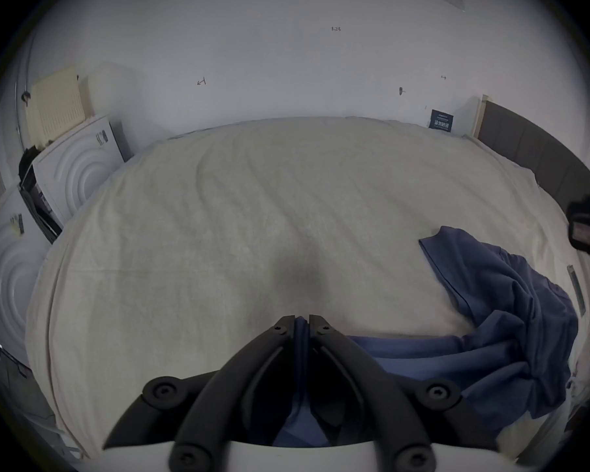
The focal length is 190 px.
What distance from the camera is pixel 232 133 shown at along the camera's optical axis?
23.29 inches

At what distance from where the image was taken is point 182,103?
68.6 centimetres

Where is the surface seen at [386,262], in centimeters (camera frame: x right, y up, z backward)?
(10.1, -3.0, -18.8)

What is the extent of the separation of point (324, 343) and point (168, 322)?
0.17m

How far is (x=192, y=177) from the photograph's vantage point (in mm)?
350

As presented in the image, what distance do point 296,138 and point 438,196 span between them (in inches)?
15.34

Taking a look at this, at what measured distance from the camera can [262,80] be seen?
25.62 inches

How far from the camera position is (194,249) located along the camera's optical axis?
0.708 ft

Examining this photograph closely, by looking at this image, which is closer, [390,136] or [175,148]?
[390,136]

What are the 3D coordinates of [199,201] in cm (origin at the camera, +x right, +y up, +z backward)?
(-16.0, 5.8, -28.4)

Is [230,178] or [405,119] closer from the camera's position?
[230,178]

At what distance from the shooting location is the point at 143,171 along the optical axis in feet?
1.47

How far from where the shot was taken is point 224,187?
0.30 m

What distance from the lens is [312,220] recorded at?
238mm

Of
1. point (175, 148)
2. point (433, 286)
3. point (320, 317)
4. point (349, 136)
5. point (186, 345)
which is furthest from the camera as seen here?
point (175, 148)

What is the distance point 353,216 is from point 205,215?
0.700ft

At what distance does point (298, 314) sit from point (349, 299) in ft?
0.16
